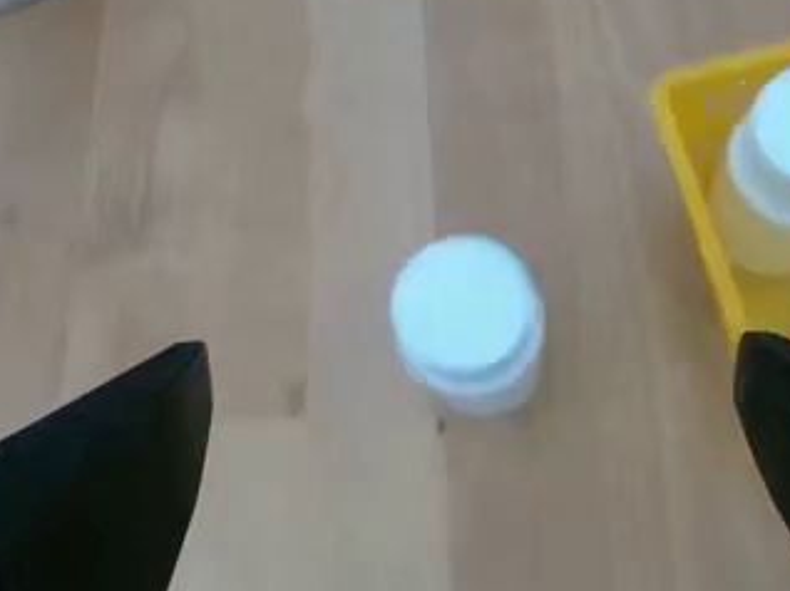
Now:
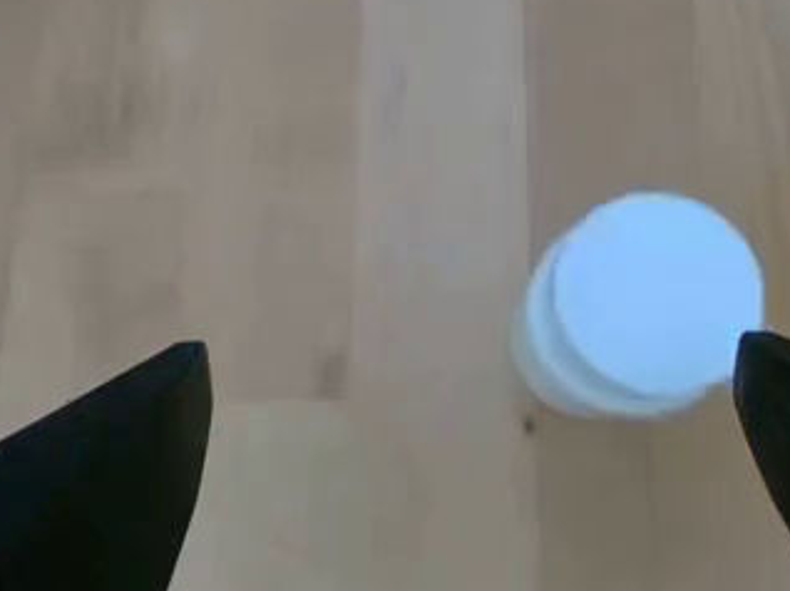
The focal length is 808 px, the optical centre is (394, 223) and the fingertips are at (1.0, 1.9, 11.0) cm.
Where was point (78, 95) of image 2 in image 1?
[110, 206]
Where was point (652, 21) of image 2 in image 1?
[527, 113]
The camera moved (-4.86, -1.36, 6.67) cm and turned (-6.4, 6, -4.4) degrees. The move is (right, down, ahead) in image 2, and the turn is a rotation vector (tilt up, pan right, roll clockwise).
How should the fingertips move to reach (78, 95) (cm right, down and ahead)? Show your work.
Same point in image 1: (110, 206)
Lens distortion: small
With the camera's turn undone = (110, 206) rotated by (6.4, -6, 4.4) degrees = (13, 86)
Disparity in x = 13 − 78 = -65 px
Pixels from centre = 13 − 394 = -381 px
Depth = (focal length × move right − pixels from centre × move ahead) ÷ disparity = (808 × (-4.86) − (-381) × 6.67) ÷ (-65) = (-3926.88 − (-2541.27)) ÷ (-65) = -1385.61 ÷ (-65) = 21.3 cm
Right of the camera = (x − centre x) × depth ÷ focal length = (78 − 394) × 21.3 ÷ 808 = -8.3 cm
Down from the camera = (y − centre y) × depth ÷ focal length = (95 − 223) × 21.3 ÷ 808 = -3.4 cm
From the fingertips = (right, down, depth) − fingertips = (-8.3, -3.4, 21.3) − (1.0, 1.9, 11.0) = (-9.3, -5.3, 10.3) cm
If I closed now, would that point be between the fingertips? no
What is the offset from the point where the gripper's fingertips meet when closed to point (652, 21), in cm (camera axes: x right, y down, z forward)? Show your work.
Same point in image 1: (527, 113)
Lens distortion: small
With the camera's turn undone = (527, 113) rotated by (6.4, -6, 4.4) degrees = (455, 29)
Disparity in x = 455 − 652 = -197 px
Pixels from centre = 455 − 394 = 61 px
Depth = (focal length × move right − pixels from centre × move ahead) ÷ disparity = (808 × (-4.86) − 61 × 6.67) ÷ (-197) = (-3926.88 − 406.87) ÷ (-197) = -4333.75 ÷ (-197) = 22.0 cm
Right of the camera = (x − centre x) × depth ÷ focal length = (652 − 394) × 22.0 ÷ 808 = 7.0 cm
Down from the camera = (y − centre y) × depth ÷ focal length = (21 − 223) × 22.0 ÷ 808 = -5.5 cm
From the fingertips = (right, down, depth) − fingertips = (7.0, -5.5, 22.0) − (1.0, 1.9, 11.0) = (6.0, -7.4, 11.0) cm
If I closed now, would that point be between the fingertips? no
